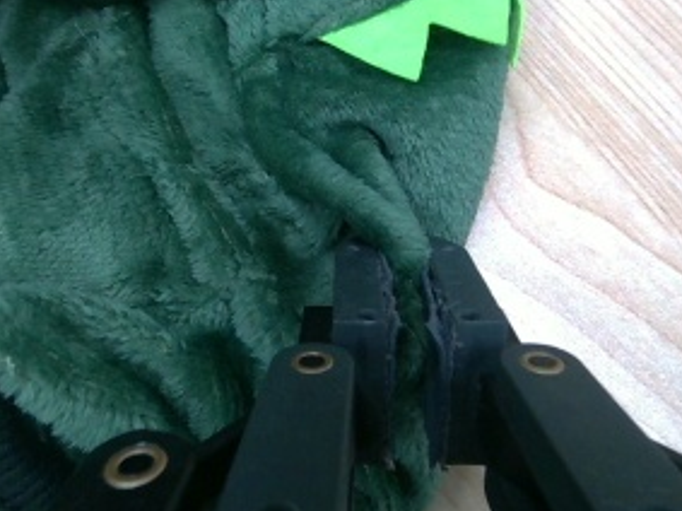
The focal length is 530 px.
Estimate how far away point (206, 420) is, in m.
0.074
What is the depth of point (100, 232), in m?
0.081
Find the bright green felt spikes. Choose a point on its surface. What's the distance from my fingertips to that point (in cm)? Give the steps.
Where the fingertips would meet: at (394, 276), depth ≈ 11.2 cm
Bright green felt spikes: at (461, 10), depth ≈ 9.1 cm
Forward = object depth - fingertip depth = 9.1 - 11.2 = -2.1 cm
Right of the fingertips ≈ 1.0 cm
Down from the fingertips ≈ -4.8 cm
Straight-line distance = √(forward² + right² + down²) = √((-2.1)² + 1.0² + (-4.8)²) = 5.3 cm
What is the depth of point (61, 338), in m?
0.073
